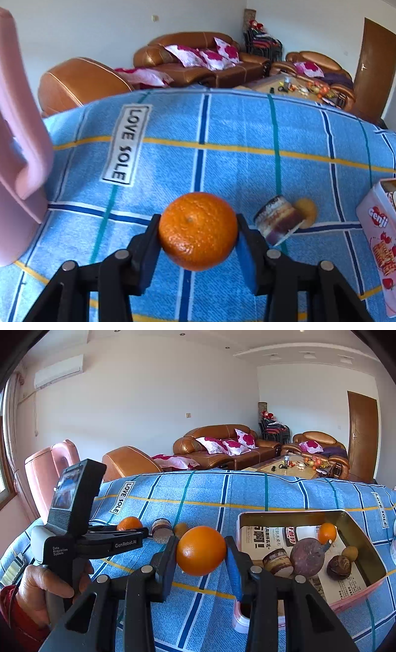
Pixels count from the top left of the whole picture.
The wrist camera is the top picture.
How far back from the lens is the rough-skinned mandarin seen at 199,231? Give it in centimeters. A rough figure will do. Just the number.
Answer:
9
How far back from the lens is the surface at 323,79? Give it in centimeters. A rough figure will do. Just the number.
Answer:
237
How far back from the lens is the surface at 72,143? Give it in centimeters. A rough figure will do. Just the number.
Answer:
19
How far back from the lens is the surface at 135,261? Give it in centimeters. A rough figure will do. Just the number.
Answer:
7
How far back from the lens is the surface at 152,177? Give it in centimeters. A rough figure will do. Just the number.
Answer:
17
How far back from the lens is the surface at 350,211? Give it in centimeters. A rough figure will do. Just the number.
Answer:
15
